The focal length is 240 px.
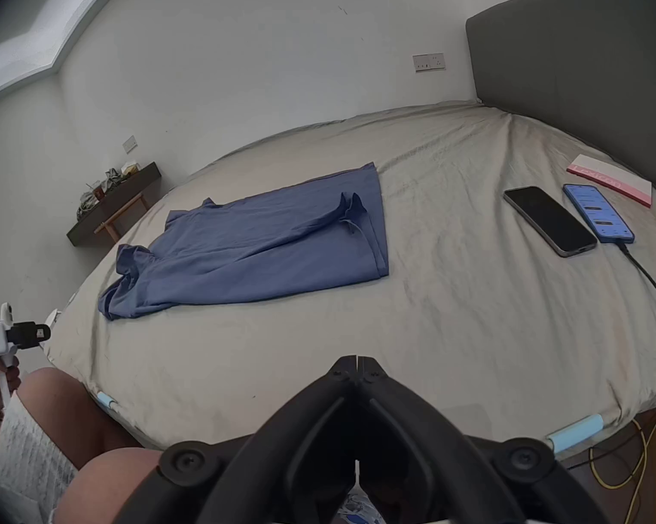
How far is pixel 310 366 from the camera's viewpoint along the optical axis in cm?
21.8

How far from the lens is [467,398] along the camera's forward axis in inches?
5.86

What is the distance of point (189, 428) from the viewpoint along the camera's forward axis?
0.19 meters

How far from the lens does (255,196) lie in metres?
0.61

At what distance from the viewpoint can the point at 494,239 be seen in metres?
0.26

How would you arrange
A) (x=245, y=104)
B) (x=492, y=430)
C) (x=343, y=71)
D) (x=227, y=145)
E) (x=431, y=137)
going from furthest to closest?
(x=227, y=145) → (x=245, y=104) → (x=343, y=71) → (x=431, y=137) → (x=492, y=430)

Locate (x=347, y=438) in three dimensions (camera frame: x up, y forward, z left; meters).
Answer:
(-0.063, 0.073, -0.005)

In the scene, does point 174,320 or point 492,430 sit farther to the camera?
point 174,320

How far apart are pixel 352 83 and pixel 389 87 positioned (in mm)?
209

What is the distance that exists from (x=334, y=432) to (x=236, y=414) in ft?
0.60

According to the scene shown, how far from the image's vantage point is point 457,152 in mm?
482

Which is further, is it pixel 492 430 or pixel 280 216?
pixel 280 216

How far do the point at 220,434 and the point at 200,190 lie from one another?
101.5 cm

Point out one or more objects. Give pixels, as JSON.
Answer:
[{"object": "headboard", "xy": [611, 82]}]

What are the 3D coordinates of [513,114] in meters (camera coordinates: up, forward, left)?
(0.593, 0.661, -0.721)

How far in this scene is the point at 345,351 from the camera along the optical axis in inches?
8.63

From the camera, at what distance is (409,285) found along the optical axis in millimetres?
252

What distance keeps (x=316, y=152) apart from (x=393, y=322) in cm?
71.9
